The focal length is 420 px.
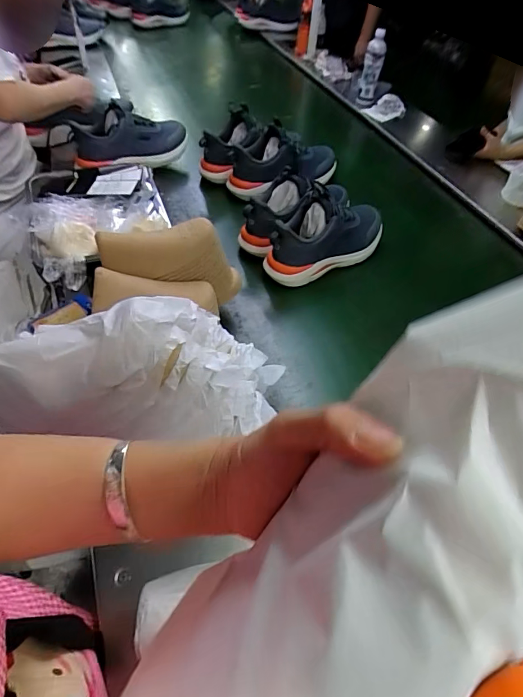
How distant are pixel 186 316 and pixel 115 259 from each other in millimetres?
233

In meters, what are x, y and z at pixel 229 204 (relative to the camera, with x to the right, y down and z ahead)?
(-0.083, -0.368, 1.086)

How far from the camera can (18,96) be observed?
934 mm

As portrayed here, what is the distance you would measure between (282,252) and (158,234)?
0.870 ft

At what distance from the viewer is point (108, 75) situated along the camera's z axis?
1688 mm

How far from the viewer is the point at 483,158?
4.367 feet

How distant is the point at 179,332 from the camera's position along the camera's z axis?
434 mm

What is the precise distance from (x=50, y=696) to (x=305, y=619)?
24.8cm

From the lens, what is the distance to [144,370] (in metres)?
0.402

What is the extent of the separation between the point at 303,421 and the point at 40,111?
1.096 m

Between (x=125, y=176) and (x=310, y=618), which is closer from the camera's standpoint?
(x=310, y=618)

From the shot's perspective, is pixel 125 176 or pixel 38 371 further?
pixel 125 176

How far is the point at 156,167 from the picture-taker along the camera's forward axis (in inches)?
46.47

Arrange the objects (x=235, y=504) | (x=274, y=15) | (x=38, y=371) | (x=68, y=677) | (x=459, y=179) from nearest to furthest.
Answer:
1. (x=235, y=504)
2. (x=68, y=677)
3. (x=38, y=371)
4. (x=459, y=179)
5. (x=274, y=15)

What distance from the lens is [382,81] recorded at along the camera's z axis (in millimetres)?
1562

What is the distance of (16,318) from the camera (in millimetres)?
816

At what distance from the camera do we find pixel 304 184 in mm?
890

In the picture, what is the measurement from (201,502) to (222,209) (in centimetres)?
98.0

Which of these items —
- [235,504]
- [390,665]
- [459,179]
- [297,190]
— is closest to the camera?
[390,665]

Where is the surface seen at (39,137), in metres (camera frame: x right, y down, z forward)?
(-0.611, -0.582, 1.168)

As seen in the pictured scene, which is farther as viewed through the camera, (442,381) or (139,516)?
(139,516)

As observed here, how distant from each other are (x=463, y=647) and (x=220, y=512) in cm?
13.3

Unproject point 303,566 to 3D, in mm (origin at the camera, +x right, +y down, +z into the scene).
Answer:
(17, 87, 169)
